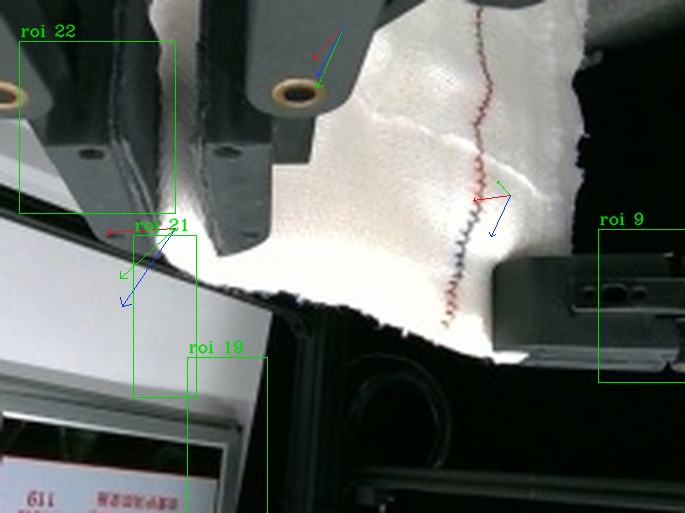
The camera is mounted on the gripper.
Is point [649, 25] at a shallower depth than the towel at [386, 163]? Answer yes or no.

No.

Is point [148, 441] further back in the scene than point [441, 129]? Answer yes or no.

Yes.

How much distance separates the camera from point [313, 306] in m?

It's roughly 1.4 m from the lens.

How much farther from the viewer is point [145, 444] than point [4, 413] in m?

Point [145, 444] sits 0.2 m further back.

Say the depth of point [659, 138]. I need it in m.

I'd estimate 1.5 m.

